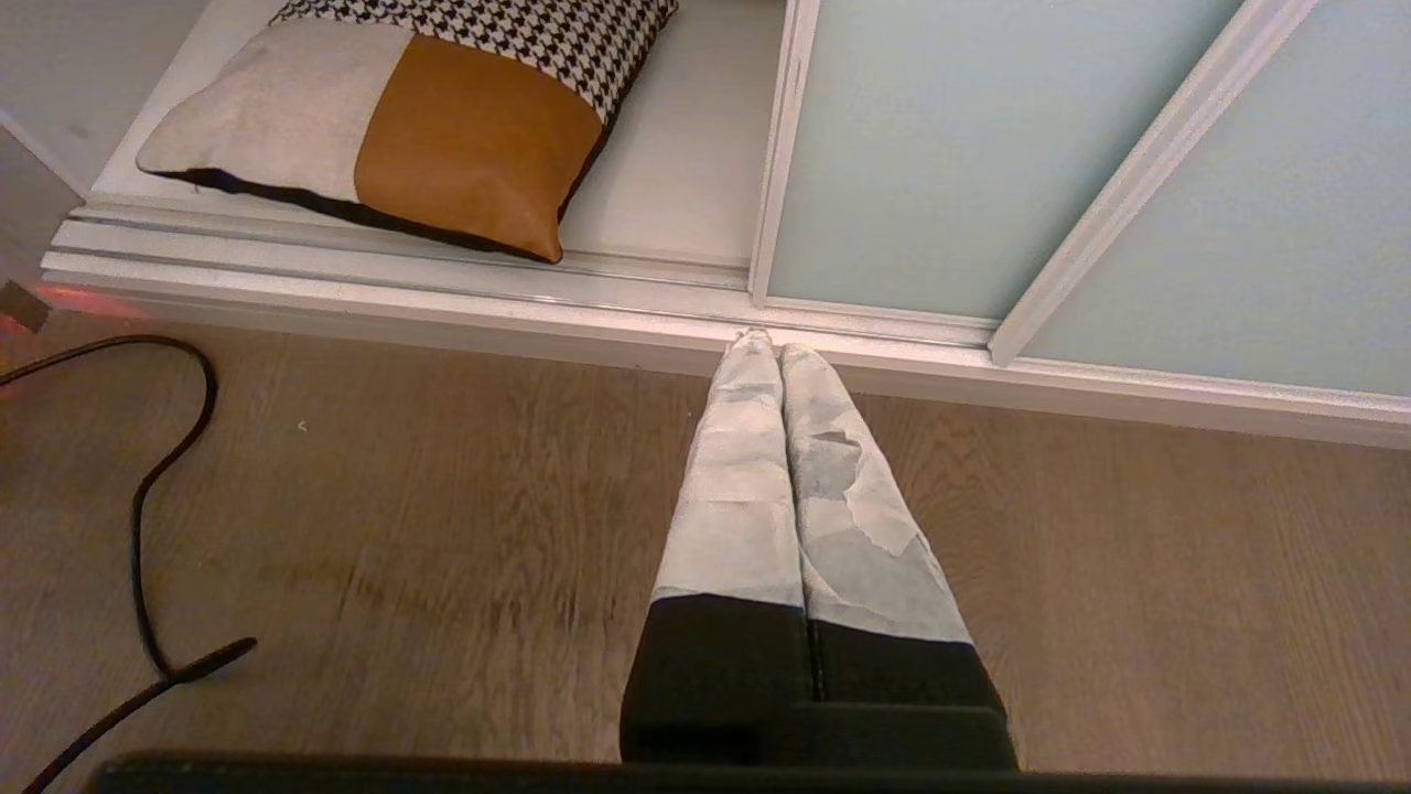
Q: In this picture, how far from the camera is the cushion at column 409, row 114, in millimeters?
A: Around 665 millimeters
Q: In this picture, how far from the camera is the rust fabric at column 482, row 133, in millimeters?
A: Around 660 millimeters
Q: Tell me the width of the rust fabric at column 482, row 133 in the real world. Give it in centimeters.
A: Around 19.6 centimeters
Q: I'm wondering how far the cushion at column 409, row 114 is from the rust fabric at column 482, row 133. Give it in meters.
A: Around 0.074 meters
